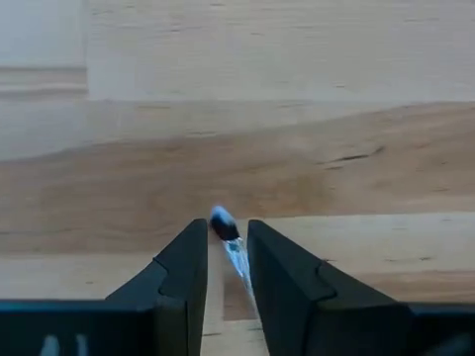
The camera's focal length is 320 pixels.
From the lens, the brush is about 12.0 centimetres away.
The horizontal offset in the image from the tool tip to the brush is 0.2 centimetres left.
